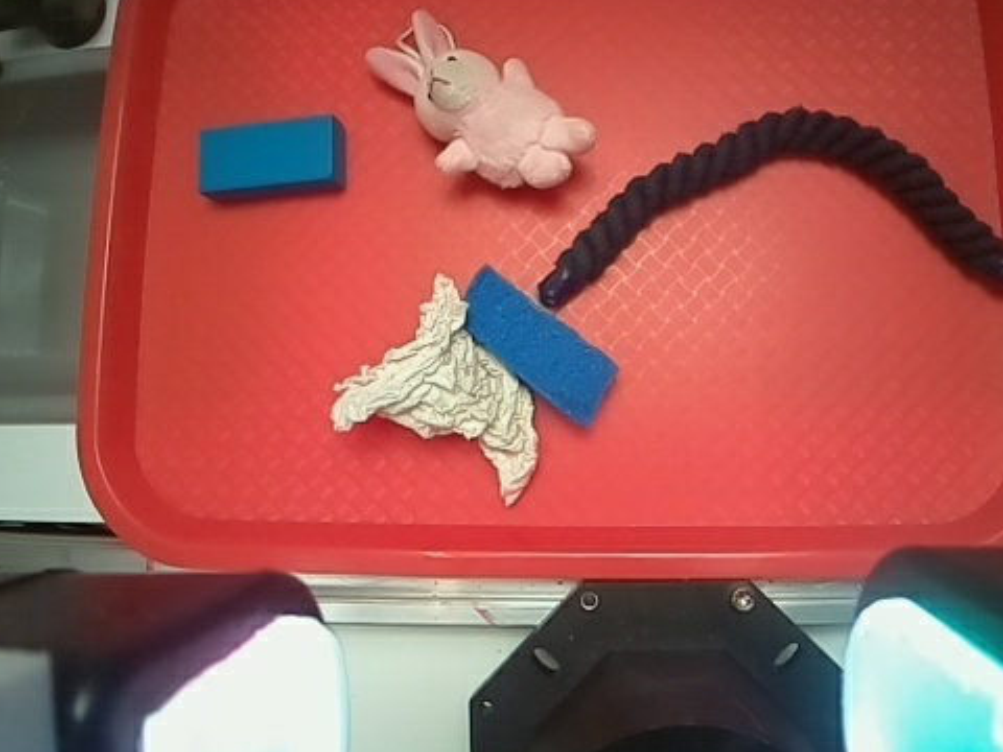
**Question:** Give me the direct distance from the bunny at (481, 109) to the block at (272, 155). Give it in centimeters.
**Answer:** about 9.8 centimeters

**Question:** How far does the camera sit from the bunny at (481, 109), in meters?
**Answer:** about 0.277 meters

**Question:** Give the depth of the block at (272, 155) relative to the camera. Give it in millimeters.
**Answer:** about 299 millimeters

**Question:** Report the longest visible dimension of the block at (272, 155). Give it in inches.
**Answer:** about 2.6 inches

